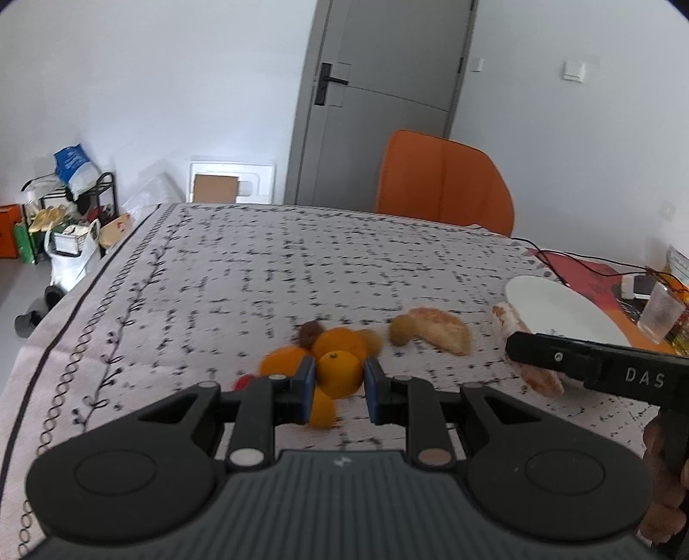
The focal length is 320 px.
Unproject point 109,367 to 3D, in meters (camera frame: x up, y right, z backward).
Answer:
(-0.060, -0.177, -0.191)

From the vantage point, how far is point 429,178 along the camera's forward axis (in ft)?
2.679

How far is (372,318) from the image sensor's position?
305mm

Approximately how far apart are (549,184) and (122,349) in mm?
1342

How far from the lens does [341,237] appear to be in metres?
0.451

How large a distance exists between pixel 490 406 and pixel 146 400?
0.677ft

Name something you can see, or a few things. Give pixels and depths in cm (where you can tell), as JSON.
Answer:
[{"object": "patterned tablecloth", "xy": [302, 267], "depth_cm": 36.1}, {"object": "plate", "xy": [556, 310], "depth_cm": 36.6}, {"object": "clear cup", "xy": [661, 315]}, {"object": "orange chair", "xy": [444, 181], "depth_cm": 85.3}, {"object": "cluttered rack", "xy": [73, 207], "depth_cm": 125.2}, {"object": "small brown fruit", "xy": [311, 333], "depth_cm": 25.0}]

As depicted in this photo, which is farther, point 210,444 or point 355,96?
point 355,96

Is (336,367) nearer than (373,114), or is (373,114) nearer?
(336,367)

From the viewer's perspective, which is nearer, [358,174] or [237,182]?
[237,182]

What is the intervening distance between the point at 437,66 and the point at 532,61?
1.991 feet

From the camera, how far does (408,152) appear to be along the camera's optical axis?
0.760 meters

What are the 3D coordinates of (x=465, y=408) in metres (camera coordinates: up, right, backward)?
(-0.036, 0.037, -0.086)

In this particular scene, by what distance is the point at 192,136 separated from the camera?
1.416 m

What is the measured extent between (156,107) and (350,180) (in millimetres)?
1167

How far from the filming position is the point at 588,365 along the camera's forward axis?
0.112m

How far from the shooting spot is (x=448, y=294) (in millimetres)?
372

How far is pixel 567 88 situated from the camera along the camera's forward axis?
32.09 inches
